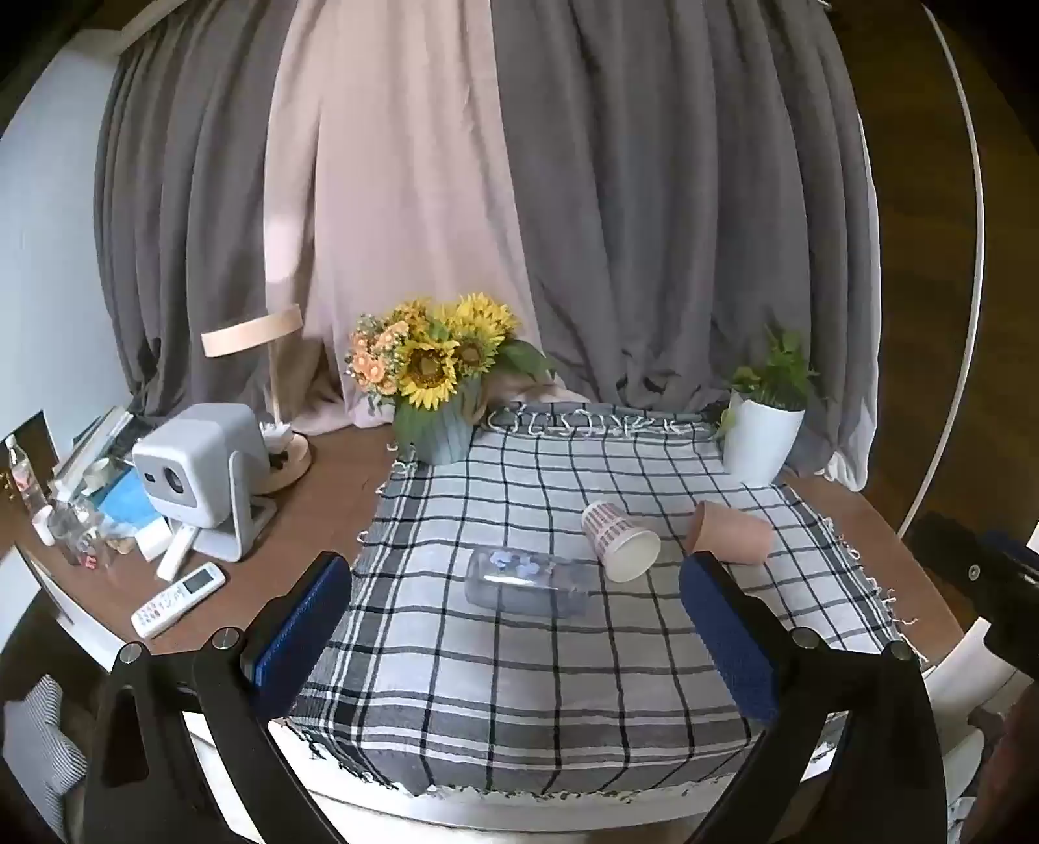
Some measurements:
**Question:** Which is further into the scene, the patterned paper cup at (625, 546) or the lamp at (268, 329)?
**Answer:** The lamp

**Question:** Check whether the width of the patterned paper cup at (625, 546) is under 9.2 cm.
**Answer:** Yes

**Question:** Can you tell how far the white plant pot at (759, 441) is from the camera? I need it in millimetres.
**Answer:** 568 mm

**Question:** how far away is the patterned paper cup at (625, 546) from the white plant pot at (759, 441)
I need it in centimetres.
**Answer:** 33.7 cm

